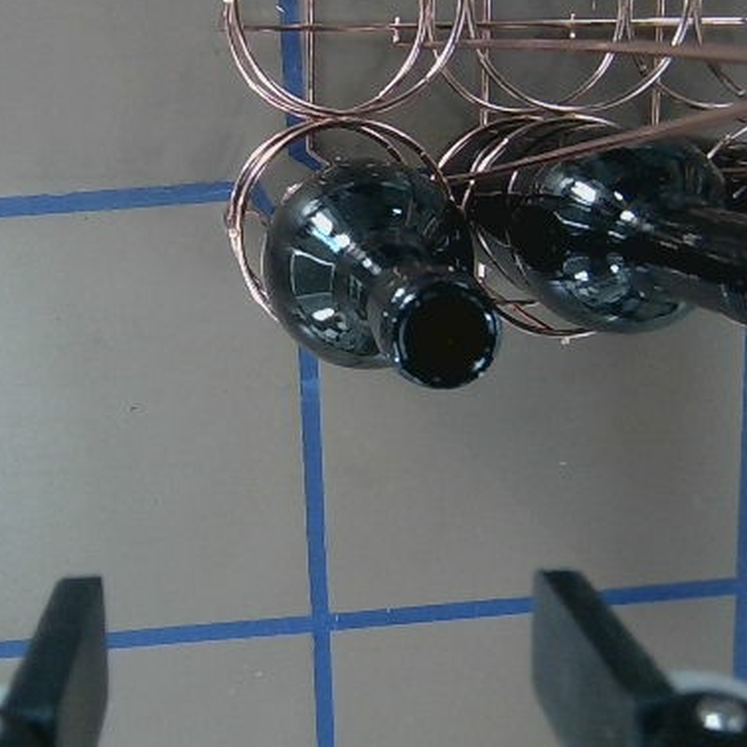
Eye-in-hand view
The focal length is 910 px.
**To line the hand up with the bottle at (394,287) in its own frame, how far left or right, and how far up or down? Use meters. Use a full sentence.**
The sideways and vertical offset from the gripper's axis to the bottle at (394,287) is 0.024 meters to the right and 0.049 meters up.

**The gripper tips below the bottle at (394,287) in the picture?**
Yes.

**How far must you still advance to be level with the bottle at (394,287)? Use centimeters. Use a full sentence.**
For the fingertips to be even with the bottle at (394,287), the arm must advance 7.2 centimeters.

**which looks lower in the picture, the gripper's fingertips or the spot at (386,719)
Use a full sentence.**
In the picture, the spot at (386,719) appears lower than the gripper's fingertips.

